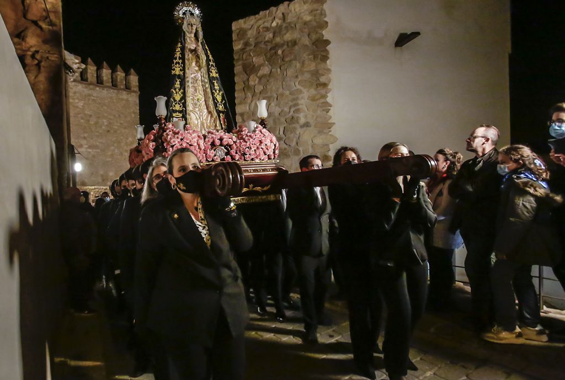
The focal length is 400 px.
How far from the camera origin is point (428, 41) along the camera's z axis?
720cm

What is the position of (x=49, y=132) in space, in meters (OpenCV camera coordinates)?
(-2.63, -0.66, 4.57)

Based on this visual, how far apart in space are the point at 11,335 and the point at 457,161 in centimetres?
444

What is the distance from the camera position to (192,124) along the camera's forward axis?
469cm

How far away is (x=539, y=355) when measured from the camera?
3250mm

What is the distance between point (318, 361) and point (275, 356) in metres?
0.38

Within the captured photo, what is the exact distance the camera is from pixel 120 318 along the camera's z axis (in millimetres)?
4496

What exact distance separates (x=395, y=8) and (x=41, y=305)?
6785mm

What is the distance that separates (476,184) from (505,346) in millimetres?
1423

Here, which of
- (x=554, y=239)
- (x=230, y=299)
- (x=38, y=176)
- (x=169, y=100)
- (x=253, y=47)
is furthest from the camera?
(x=253, y=47)

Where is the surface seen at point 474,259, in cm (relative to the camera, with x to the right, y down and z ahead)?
(181, 66, 381)

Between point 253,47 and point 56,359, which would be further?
point 253,47

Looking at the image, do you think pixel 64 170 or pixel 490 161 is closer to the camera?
pixel 490 161

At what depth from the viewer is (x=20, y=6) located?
415 centimetres

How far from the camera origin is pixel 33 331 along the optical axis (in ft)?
6.48

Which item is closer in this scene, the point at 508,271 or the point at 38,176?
the point at 38,176

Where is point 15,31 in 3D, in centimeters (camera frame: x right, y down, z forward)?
(-277, -165, 418)

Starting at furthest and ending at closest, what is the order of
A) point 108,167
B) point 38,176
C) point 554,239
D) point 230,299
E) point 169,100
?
1. point 108,167
2. point 169,100
3. point 554,239
4. point 38,176
5. point 230,299

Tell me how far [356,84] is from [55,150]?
4.52 metres

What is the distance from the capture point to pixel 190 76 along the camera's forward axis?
15.7 ft

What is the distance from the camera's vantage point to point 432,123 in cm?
721

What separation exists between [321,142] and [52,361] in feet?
15.4

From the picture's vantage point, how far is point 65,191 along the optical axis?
16.5 feet
